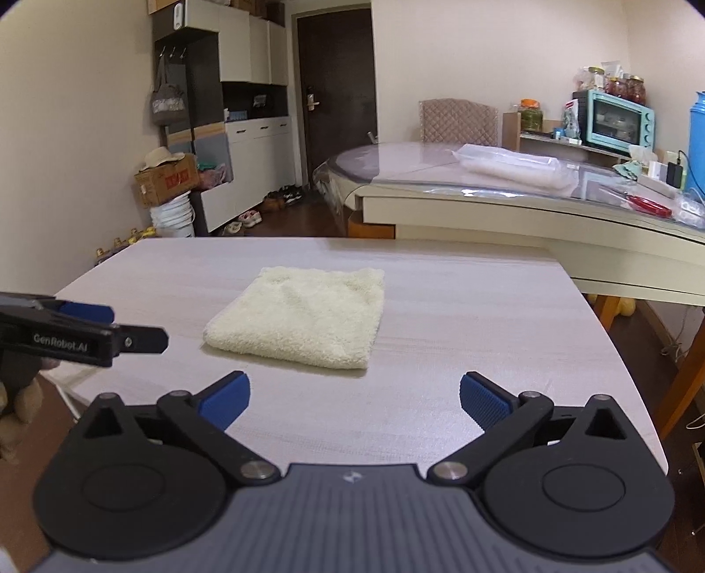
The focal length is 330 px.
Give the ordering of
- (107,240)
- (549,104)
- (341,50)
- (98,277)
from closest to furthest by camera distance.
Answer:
(98,277), (549,104), (107,240), (341,50)

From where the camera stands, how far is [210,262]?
0.456m

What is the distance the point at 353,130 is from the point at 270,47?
1235mm

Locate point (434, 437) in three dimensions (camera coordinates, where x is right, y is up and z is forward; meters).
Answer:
(0.051, -0.088, 0.190)

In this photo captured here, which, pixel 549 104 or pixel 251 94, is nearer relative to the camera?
pixel 549 104

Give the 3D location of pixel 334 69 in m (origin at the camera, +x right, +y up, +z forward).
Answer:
(-0.200, 2.358, 2.782)

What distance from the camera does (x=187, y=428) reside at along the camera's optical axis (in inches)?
2.56

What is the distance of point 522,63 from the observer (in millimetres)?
1260

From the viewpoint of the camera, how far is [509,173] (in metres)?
0.437

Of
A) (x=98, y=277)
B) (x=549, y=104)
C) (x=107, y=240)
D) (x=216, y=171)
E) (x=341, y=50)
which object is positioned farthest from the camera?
(x=341, y=50)

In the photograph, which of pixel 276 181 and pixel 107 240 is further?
pixel 276 181

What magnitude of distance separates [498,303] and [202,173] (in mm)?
2335

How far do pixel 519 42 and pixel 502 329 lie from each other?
186.1 cm

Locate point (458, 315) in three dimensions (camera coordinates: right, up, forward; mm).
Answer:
(101, -17, 305)

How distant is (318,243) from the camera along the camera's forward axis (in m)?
0.490

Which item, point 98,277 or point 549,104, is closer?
point 98,277

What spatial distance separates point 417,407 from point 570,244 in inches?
15.05

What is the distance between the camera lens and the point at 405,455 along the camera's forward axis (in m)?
0.180

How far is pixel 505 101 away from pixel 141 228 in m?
2.363

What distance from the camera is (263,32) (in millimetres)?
2185

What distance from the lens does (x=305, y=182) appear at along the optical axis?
3.390 metres

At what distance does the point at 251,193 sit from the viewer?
261.7 cm

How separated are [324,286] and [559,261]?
0.367 m
